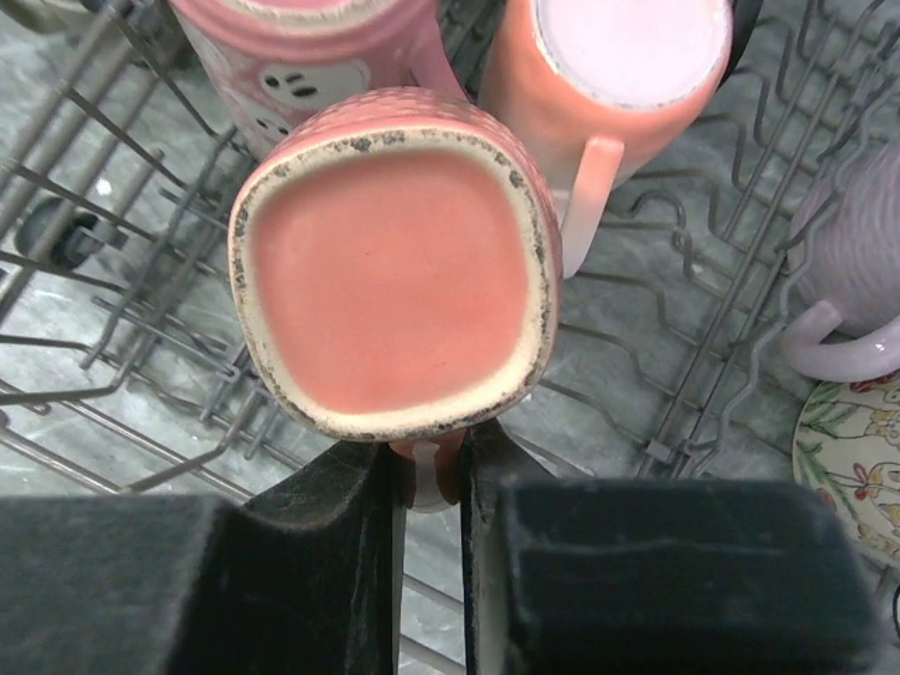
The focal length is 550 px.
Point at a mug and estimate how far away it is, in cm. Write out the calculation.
Pixel: (395, 263)
Endpoints: (231, 275), (559, 253)
Span in pixels = sqrt((559 - 231)^2 + (275 - 253)^2) = 329 px
Real span: about 4.5 cm
Distance = focal length * real span / span in pixels = 550 * 4.5 / 329 = 7.5 cm
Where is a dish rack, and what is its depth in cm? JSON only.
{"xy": [132, 393], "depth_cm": 25.9}
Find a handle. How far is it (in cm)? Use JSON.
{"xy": [869, 357], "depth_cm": 21.8}
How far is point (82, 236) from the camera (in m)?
0.23
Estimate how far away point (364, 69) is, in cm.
16.5
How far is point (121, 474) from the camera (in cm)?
25.7
